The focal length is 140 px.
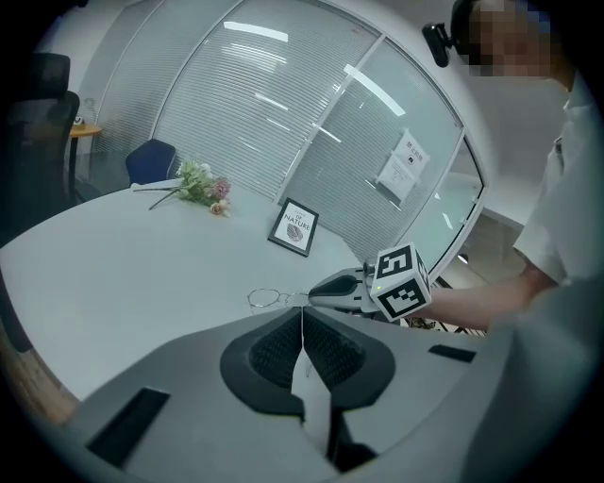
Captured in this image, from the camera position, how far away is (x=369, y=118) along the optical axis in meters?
0.742

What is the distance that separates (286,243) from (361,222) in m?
0.808

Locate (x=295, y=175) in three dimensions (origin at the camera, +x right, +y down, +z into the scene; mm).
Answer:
(-36, -410, 884)

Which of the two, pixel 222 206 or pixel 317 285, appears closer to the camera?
pixel 317 285

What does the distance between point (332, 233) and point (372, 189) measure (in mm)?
449

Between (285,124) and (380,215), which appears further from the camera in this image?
(380,215)

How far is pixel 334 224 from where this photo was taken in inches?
41.77

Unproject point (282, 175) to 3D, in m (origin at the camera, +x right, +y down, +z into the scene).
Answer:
(-0.121, -0.404, 0.868)

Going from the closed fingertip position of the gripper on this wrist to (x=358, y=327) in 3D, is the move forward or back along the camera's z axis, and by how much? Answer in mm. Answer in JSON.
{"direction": "back", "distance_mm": 41}

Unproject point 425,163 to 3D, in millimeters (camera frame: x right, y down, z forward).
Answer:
(1029, -625, 881)

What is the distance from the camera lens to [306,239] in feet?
1.716

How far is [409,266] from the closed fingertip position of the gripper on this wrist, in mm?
129

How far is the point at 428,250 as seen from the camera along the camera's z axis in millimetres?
1415

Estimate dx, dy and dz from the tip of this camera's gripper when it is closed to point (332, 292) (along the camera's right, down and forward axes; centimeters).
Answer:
(5.3, 5.2, 15.3)

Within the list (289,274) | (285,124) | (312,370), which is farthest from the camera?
(285,124)

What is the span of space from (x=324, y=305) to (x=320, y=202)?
83.8cm

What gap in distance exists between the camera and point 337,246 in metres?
0.816

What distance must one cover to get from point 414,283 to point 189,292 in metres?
0.316

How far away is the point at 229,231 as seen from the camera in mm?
387

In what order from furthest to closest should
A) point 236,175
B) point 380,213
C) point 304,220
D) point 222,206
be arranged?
point 380,213
point 236,175
point 304,220
point 222,206

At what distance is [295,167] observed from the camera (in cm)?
84.8

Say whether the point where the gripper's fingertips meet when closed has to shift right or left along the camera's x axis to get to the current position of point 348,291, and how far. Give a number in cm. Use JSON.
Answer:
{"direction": "right", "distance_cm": 7.2}

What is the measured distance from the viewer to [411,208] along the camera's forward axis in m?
1.057

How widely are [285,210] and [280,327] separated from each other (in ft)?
1.587

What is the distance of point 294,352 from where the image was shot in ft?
0.292

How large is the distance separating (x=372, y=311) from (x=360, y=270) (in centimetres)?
9.3

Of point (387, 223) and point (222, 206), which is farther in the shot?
point (387, 223)
